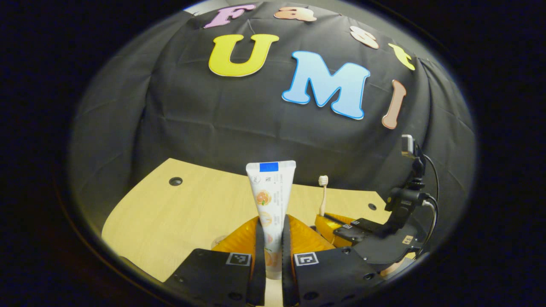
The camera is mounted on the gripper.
depth of point 231,147 relative to the toothpaste near 269,200, how much more
A) 29 cm
B) 42 cm
C) 60 cm
Answer: C) 60 cm
I'm wondering how far point 181,219 is from the toothpaste near 269,200.
A) 40 cm
B) 22 cm
Answer: A) 40 cm
How far do you reckon point 368,148 is from point 201,168?
A) 56 cm
B) 21 cm
C) 90 cm
D) 34 cm
Answer: C) 90 cm
From point 292,118, how far is point 231,147?
A) 18 cm
B) 36 cm
Answer: B) 36 cm
What's the range from the camera to point 368,148?
A) 63 cm
B) 34 cm
Answer: A) 63 cm
What's the camera's distance to point 188,72?
A) 94 cm
B) 55 cm
Answer: B) 55 cm
Which object has the greater depth, point 181,219 or point 206,157?
A) point 206,157
B) point 181,219
Answer: A) point 206,157
Can you measure point 188,72 to point 206,157?
A) 62 cm
B) 112 cm
Answer: A) 62 cm
